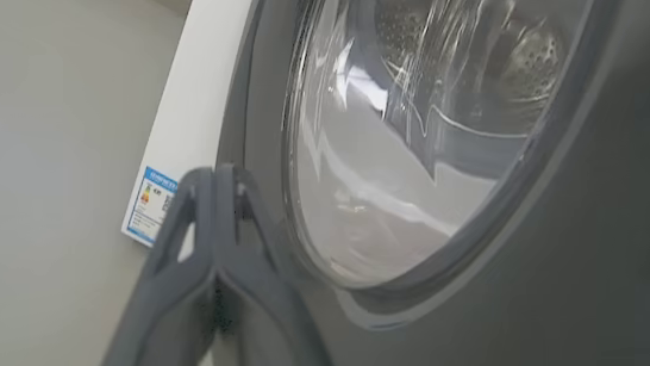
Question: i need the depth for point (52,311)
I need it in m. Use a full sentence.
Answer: Point (52,311) is at a depth of 0.599 m.

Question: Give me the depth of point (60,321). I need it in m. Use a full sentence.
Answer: From the lens, point (60,321) is about 0.596 m away.

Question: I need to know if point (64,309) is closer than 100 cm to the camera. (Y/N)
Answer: Y

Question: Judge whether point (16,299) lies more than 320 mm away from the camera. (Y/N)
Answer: Y

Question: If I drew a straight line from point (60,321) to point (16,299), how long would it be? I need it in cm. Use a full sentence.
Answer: As the crow flies, point (60,321) to point (16,299) is 5.2 cm.

